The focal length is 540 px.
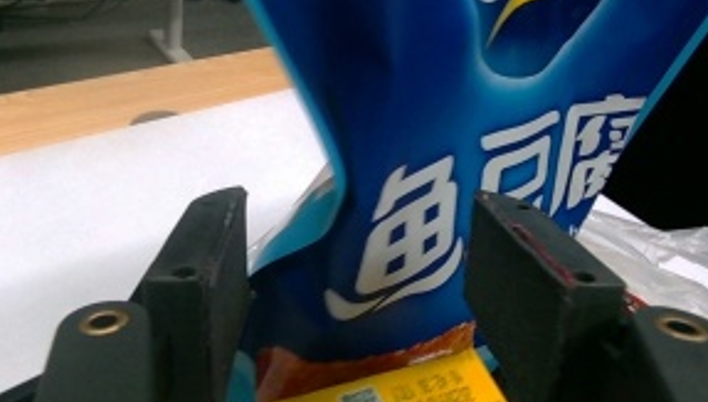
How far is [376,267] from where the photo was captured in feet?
0.389

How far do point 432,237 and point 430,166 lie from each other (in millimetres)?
16

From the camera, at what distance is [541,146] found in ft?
0.478

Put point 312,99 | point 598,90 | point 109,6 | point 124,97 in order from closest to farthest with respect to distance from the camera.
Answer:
point 312,99, point 598,90, point 124,97, point 109,6

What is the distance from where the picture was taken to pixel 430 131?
112 mm

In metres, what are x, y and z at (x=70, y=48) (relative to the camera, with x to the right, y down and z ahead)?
(-0.869, -0.470, 1.566)

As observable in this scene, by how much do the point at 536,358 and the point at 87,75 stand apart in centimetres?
166.4

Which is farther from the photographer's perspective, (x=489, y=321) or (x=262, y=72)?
(x=262, y=72)

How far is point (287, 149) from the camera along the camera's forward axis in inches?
14.63

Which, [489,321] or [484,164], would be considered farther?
[484,164]

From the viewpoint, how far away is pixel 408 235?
0.390 ft

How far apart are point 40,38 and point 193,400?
6.075 feet

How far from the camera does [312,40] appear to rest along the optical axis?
3.44 inches

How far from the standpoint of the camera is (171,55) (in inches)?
63.35

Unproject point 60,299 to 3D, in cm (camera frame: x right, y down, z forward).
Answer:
(-13.7, 4.6, 23.9)

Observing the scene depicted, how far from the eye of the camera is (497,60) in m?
0.118

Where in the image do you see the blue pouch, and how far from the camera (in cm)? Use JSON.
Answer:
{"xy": [450, 129], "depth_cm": 11.6}

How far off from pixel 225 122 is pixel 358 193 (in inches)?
11.55
